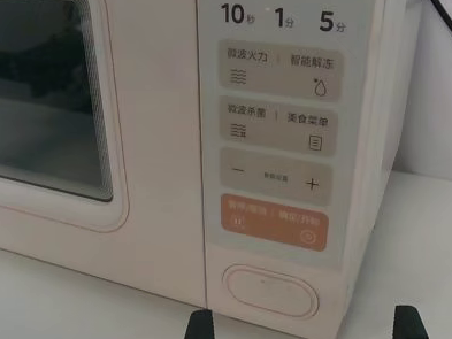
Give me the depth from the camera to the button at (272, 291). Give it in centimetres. 25.7 cm
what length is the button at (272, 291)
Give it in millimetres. 58 mm
